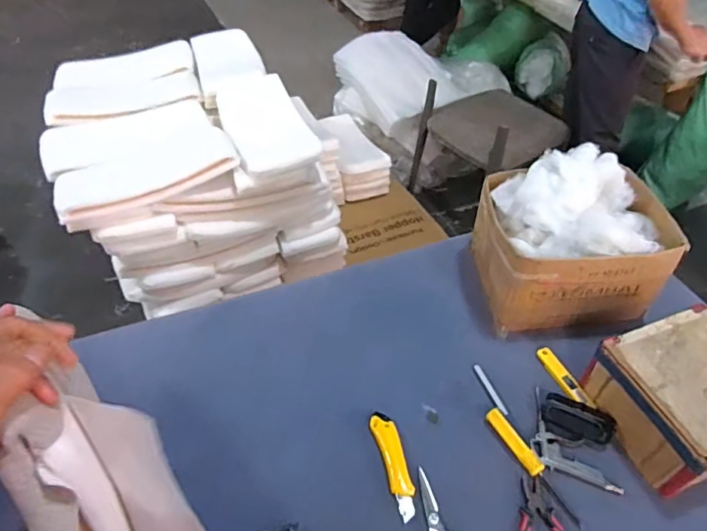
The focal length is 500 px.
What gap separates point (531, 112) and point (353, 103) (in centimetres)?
83.4

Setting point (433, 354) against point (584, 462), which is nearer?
point (584, 462)

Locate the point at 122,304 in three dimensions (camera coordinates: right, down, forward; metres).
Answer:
(-0.895, 0.151, 1.989)

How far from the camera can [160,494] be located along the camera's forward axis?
1.529ft

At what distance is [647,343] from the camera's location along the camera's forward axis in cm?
77.6

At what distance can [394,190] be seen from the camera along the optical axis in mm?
2353

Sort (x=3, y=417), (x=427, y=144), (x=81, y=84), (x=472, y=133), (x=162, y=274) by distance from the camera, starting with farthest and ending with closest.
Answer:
(x=427, y=144) → (x=472, y=133) → (x=81, y=84) → (x=162, y=274) → (x=3, y=417)

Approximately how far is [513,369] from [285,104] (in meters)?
1.045

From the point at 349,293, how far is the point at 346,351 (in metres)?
0.130

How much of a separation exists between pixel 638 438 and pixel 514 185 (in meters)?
0.475

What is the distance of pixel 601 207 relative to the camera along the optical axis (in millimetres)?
909

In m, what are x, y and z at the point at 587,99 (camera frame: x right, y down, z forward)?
(0.904, -0.639, 1.926)

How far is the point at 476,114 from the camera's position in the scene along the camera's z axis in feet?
6.803

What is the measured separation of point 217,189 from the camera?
1.379 m

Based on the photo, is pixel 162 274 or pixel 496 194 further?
pixel 162 274

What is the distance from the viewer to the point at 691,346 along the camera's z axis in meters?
0.770

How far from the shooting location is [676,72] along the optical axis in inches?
72.78

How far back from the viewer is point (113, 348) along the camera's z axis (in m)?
0.849

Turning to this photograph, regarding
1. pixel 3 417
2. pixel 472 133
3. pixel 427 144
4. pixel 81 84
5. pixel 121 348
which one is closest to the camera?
pixel 3 417

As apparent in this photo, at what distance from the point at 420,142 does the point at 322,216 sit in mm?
933

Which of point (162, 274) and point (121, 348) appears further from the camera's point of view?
point (162, 274)

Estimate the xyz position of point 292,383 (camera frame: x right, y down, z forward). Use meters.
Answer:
(-0.110, 0.212, 0.908)

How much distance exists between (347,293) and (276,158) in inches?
25.54
